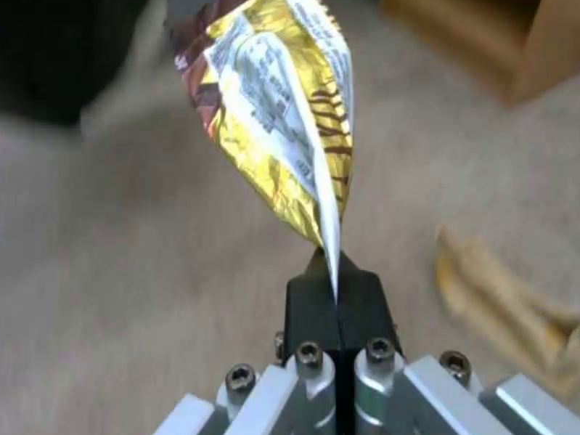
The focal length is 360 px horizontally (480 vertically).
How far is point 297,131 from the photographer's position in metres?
0.129

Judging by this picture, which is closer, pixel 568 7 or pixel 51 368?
pixel 51 368

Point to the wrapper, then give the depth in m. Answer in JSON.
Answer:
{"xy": [274, 114], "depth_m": 0.136}

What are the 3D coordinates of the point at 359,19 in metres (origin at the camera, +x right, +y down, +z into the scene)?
(0.192, -0.407, 0.976)

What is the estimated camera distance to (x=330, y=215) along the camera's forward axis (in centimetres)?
11.6

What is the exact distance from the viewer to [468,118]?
70.7cm

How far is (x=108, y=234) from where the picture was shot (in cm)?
52.0

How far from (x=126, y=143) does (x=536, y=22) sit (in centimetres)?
73.3

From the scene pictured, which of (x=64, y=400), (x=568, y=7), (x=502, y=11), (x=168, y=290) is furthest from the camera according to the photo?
(x=502, y=11)

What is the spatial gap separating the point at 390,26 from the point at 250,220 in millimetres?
657

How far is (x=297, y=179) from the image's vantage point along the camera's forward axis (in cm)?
13.0

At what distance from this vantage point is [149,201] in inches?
22.11

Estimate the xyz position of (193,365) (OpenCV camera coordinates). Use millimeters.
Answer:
(-108, 126, 404)

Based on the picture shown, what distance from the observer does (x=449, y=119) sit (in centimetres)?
70.3

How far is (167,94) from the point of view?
29.36 inches

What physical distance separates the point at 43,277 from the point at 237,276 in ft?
0.835

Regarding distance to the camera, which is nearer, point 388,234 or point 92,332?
point 92,332

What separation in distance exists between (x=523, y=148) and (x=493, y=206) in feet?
0.540
